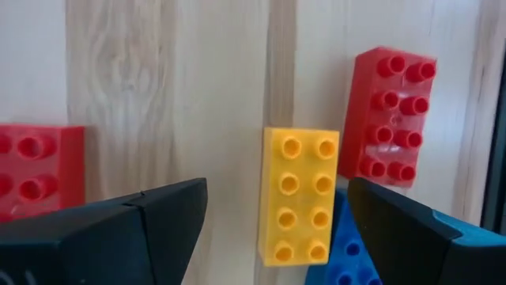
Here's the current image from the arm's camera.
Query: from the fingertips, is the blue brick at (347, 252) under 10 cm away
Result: Yes
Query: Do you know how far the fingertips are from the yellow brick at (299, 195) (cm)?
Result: The fingertips are 0.9 cm from the yellow brick at (299, 195).
